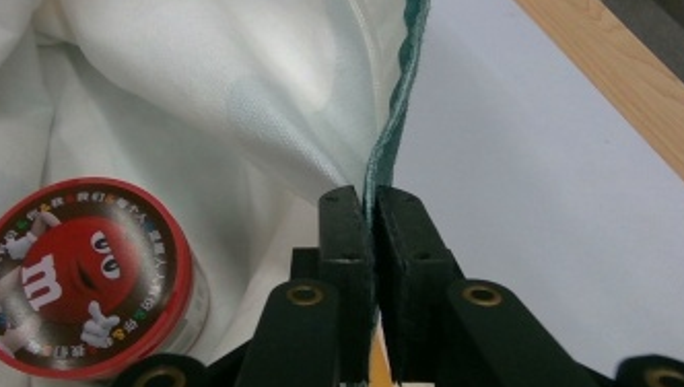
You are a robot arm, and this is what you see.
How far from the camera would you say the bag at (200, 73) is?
Around 7.1in

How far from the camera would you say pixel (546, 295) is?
Around 9.4in

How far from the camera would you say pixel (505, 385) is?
Around 2.1in

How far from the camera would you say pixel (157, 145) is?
Around 9.1in

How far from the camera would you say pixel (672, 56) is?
Around 47.3in

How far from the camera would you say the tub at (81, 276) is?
Around 5.2in

